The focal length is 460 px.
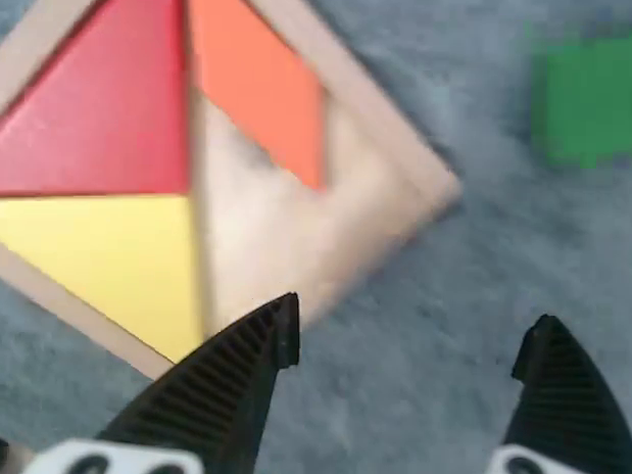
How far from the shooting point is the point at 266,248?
16.0cm

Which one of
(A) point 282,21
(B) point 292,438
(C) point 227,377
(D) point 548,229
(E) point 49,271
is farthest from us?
(B) point 292,438

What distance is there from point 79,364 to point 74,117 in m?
0.091

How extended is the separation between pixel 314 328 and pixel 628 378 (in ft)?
0.473

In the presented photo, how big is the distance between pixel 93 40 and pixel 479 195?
12.9 cm

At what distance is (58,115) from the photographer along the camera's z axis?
0.132 metres

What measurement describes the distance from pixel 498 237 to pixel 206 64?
0.116 m

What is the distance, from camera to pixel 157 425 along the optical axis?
3.23 inches

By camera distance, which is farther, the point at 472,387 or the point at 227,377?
the point at 472,387

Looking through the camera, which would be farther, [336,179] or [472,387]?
[472,387]

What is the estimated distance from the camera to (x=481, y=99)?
5.90 inches

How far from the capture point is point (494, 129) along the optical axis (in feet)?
0.506

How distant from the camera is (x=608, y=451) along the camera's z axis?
7.7cm

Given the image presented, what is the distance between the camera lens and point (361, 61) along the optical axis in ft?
0.466

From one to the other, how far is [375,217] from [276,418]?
0.092m

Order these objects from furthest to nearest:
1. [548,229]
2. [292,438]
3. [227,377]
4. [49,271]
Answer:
1. [292,438]
2. [548,229]
3. [49,271]
4. [227,377]

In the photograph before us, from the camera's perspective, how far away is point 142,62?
12.8cm

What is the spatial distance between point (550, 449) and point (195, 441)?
2.38 inches

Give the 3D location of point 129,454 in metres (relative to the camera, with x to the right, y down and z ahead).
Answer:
(-0.029, 0.034, 0.074)

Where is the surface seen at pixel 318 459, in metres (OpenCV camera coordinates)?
(0.001, 0.094, 0.197)

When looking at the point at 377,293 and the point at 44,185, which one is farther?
the point at 377,293

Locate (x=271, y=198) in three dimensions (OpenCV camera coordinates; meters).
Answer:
(-0.015, -0.013, 0.154)

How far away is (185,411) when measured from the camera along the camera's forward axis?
86mm
